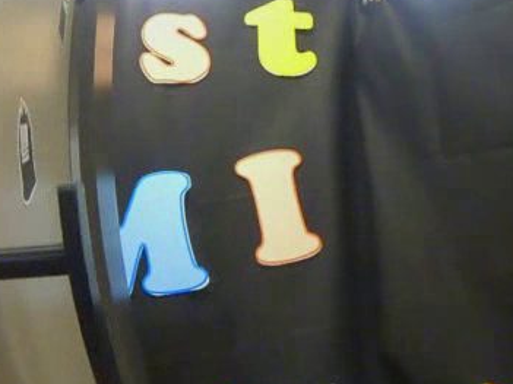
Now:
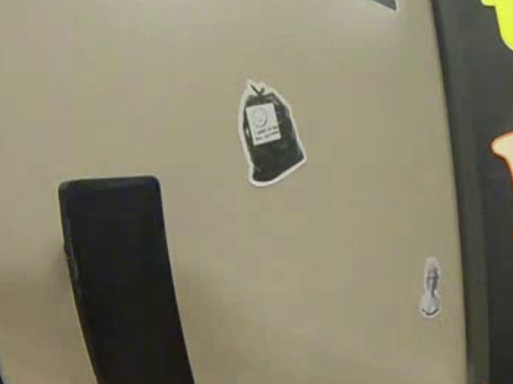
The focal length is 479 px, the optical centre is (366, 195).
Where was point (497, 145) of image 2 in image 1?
[240, 166]
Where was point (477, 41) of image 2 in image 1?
[233, 62]
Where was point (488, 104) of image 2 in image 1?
[236, 125]
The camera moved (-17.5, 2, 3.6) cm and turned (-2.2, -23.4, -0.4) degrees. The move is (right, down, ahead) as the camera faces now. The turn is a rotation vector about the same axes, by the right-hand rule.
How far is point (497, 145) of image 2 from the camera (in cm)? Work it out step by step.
Match in image 1: (240, 166)
Lens distortion: too large to triangulate
Depth ≈ 137.2 cm
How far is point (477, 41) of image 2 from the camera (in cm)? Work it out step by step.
Match in image 1: (233, 62)
Lens distortion: too large to triangulate
Depth ≈ 147.0 cm
